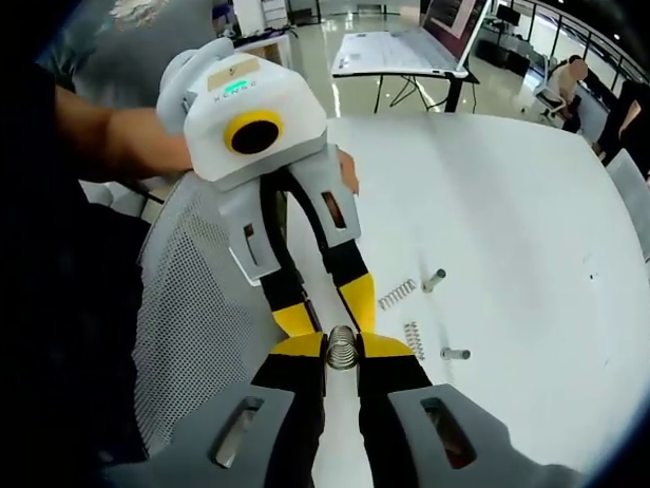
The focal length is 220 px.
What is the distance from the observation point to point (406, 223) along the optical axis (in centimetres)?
31.8

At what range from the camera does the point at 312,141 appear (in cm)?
11.4

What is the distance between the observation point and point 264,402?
53 mm

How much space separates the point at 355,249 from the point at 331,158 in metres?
0.06

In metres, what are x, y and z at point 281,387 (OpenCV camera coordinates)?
(-0.015, 0.048, 0.063)

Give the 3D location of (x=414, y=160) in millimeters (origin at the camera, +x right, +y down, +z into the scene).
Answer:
(165, -156, 373)

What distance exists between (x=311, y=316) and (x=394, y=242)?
0.690 ft

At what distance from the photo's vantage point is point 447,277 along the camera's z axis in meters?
0.27

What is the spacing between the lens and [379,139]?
409 mm

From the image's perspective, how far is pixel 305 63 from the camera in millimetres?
2072

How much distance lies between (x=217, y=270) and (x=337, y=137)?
0.35m

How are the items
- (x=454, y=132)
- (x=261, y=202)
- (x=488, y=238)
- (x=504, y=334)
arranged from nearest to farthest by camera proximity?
(x=261, y=202), (x=504, y=334), (x=488, y=238), (x=454, y=132)

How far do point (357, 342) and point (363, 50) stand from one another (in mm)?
552

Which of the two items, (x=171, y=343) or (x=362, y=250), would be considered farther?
(x=362, y=250)

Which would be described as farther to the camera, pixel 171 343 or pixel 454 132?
pixel 454 132

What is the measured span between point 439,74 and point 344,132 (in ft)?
0.78

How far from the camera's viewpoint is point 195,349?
185 mm

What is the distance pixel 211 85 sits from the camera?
0.07 metres

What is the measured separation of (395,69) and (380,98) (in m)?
1.86

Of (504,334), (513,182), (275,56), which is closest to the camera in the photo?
(504,334)

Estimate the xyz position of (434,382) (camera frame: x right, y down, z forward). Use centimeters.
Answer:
(13.2, 17.4, 21.4)

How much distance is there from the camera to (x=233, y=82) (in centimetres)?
7.0

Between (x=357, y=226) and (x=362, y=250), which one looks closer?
(x=357, y=226)
